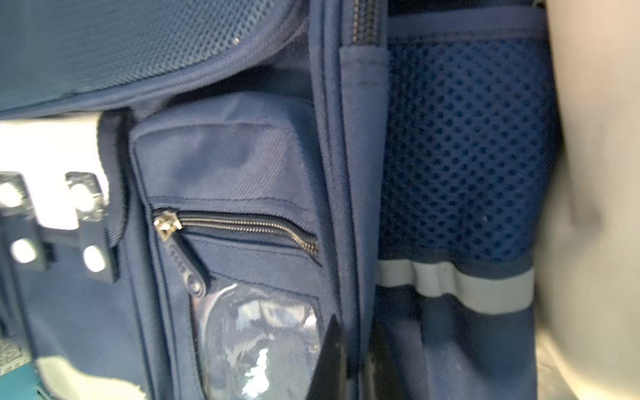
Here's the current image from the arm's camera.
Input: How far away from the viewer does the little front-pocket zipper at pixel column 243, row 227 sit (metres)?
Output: around 0.111 m
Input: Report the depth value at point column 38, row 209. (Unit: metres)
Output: around 0.168 m
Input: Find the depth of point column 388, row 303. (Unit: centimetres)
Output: around 9.7 cm
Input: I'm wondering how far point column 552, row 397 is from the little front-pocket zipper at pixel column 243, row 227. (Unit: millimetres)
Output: around 137 mm
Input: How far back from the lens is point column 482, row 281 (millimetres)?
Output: around 81 mm
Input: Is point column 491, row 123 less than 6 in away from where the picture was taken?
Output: yes
